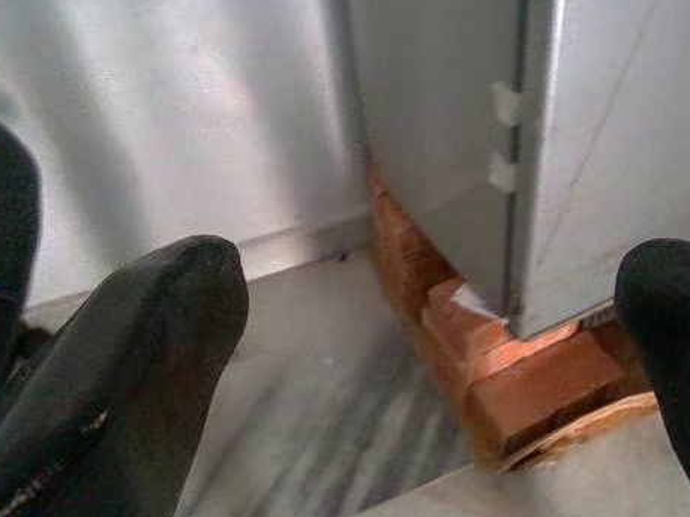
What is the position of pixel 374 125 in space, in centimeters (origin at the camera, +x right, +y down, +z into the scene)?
(4.2, -19.0, 86.6)

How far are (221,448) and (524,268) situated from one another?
51.7 centimetres

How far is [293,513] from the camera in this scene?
812 mm

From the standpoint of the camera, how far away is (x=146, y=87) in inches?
32.64

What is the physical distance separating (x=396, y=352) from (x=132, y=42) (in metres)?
0.573

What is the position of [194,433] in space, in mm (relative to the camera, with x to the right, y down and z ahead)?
(-21, 25, 89)

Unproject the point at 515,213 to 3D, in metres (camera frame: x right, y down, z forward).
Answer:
(0.164, -0.043, 0.579)

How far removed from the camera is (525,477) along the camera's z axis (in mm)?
801

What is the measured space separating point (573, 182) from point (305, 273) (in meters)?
0.620

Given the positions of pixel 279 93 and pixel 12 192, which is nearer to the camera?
pixel 12 192

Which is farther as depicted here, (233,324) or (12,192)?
(12,192)

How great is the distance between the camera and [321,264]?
1.102 meters

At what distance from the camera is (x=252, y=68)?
33.91 inches

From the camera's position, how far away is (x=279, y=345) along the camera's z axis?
3.236 feet

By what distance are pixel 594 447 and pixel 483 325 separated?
0.242m

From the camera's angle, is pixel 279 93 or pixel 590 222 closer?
pixel 590 222

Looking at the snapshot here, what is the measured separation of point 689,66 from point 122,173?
0.727 metres

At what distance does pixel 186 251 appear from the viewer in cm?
9.2

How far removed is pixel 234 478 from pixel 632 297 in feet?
2.739

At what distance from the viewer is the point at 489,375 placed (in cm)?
83.6

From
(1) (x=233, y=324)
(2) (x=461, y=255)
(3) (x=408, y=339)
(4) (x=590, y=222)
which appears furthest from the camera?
(3) (x=408, y=339)

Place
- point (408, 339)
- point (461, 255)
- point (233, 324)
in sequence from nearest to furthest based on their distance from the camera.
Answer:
point (233, 324)
point (461, 255)
point (408, 339)

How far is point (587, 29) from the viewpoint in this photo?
44.2cm
